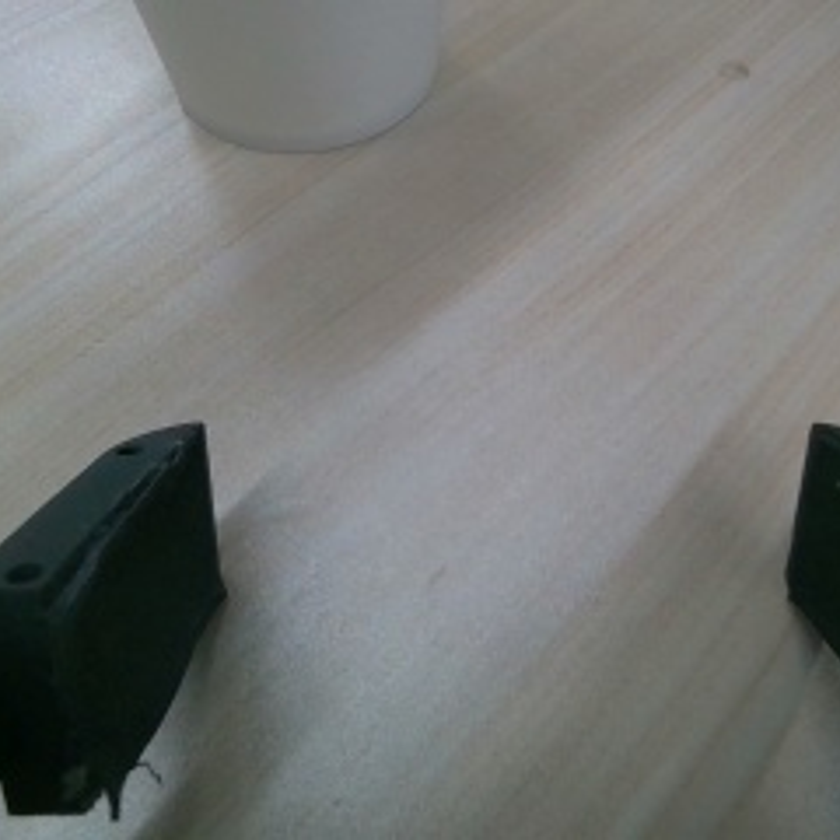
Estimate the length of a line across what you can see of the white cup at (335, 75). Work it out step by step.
Real size ≈ 4.9 cm
Endpoints: (169, 75), (432, 75)
Size in the image = 432 − 169 = 263 px
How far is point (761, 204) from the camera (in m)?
0.14
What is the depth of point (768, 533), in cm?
10.6
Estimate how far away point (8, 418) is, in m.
0.12
